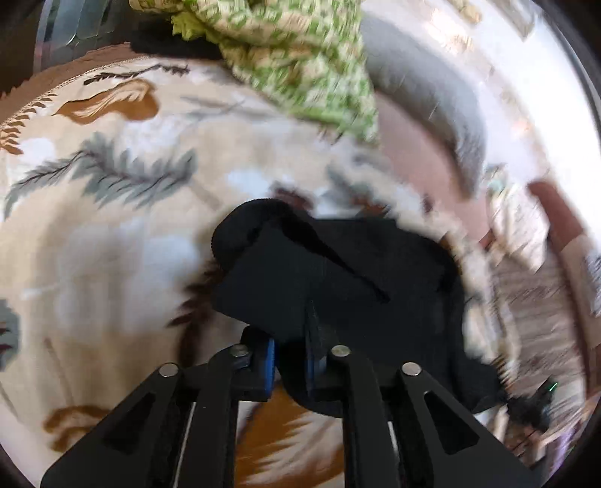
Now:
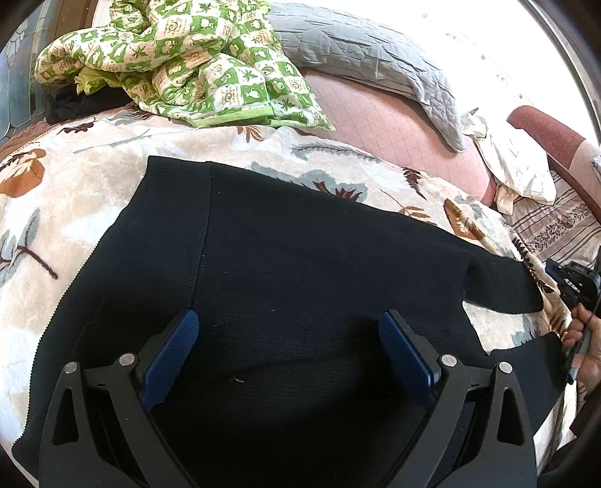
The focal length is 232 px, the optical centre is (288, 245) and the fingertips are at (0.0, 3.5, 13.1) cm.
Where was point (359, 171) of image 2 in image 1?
[392, 191]
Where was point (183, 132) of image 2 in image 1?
[279, 118]
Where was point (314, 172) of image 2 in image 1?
[363, 184]
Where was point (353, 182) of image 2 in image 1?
[386, 199]
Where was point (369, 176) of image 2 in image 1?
[397, 197]
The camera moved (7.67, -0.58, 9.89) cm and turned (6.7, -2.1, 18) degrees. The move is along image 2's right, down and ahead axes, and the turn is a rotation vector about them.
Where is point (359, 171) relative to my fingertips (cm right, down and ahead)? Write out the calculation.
In image 1: (392, 191)
Lens distortion: too large to triangulate
Depth ≈ 32.3 cm
Right of the camera ≈ 10.6 cm
Down from the camera ≈ -11.0 cm
Offset = (right, down, depth) - fingertips = (10.6, -11.0, 32.3) - (0.0, 3.5, 13.1) = (10.6, -14.5, 19.2) cm
If I closed now, would that point be between the fingertips? no
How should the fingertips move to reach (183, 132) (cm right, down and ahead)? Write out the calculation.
In image 1: (279, 118)
Lens distortion: too large to triangulate
Depth ≈ 20.8 cm
Right of the camera ≈ -11.1 cm
Down from the camera ≈ -12.1 cm
Offset = (right, down, depth) - fingertips = (-11.1, -12.1, 20.8) - (0.0, 3.5, 13.1) = (-11.1, -15.6, 7.7) cm
If I closed now, would that point be between the fingertips? no
